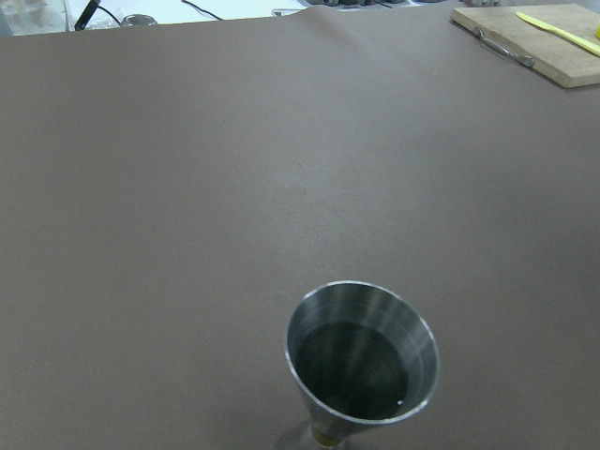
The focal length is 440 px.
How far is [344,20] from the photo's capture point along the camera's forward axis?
65.0 cm

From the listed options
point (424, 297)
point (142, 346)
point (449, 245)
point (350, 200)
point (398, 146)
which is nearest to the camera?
point (142, 346)

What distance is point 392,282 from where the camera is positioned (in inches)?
12.01

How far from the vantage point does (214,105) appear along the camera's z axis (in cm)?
43.8

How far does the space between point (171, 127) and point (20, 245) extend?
16.9cm

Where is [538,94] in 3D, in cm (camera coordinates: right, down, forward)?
(30.5, -17.1, 55.8)

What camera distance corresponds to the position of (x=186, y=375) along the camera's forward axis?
0.239m

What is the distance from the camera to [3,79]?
0.422 meters

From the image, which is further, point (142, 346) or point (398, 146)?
point (398, 146)

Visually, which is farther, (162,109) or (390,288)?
(162,109)

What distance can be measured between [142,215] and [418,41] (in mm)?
495

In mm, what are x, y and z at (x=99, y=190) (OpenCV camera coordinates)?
(-153, -28, 332)

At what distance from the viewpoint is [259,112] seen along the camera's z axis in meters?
0.441

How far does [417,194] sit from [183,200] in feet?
0.646

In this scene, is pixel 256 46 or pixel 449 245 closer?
pixel 449 245

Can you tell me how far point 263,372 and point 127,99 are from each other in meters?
0.311

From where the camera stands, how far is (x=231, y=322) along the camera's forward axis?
26.6cm

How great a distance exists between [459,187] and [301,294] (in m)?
0.195

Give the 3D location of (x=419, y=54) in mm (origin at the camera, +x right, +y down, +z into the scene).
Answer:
(163, -237, 597)

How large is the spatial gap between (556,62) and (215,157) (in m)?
0.511

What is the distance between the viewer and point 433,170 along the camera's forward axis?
0.408 meters

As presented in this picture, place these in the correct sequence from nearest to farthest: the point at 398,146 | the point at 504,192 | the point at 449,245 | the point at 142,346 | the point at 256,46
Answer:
the point at 142,346 → the point at 449,245 → the point at 504,192 → the point at 398,146 → the point at 256,46

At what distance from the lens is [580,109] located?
543 millimetres
